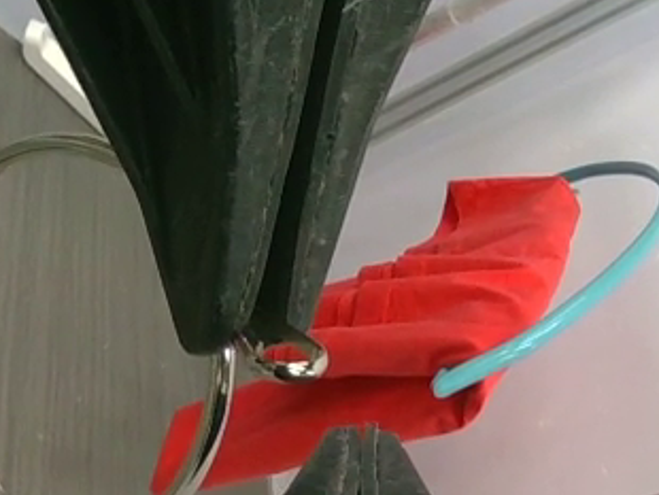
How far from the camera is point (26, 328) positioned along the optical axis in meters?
0.659

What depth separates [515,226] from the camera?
593 mm

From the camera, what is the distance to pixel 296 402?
1.589 feet

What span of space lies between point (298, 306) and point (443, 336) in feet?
0.963

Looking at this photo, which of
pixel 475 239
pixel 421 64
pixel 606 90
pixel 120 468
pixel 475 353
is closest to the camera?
pixel 475 353

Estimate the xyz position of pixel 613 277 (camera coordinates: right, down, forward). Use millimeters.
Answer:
(148, 16, 429)

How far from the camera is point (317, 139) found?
0.122m

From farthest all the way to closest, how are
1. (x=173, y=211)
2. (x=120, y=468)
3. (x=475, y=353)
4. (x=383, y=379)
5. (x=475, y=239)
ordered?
(x=120, y=468) > (x=475, y=239) > (x=383, y=379) > (x=475, y=353) > (x=173, y=211)

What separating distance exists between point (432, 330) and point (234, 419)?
158 mm

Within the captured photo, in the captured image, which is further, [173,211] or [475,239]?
[475,239]

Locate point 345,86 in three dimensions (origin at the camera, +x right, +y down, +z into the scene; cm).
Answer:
(0.2, -2.2, 12.0)

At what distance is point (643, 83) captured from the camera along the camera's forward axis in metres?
0.853

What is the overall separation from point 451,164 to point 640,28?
0.788 feet

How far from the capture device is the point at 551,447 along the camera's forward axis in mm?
731

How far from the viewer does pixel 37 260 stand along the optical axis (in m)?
0.702

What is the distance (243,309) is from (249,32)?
42 mm

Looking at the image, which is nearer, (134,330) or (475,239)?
(475,239)

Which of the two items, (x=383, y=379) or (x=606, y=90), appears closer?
(x=383, y=379)

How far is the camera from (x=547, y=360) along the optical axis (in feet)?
2.537

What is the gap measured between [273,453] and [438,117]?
59.2 cm

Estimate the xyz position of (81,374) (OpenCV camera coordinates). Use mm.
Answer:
(-202, 105, 686)

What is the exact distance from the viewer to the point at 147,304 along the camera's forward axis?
2.632ft

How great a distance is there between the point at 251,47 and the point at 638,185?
76.3 centimetres
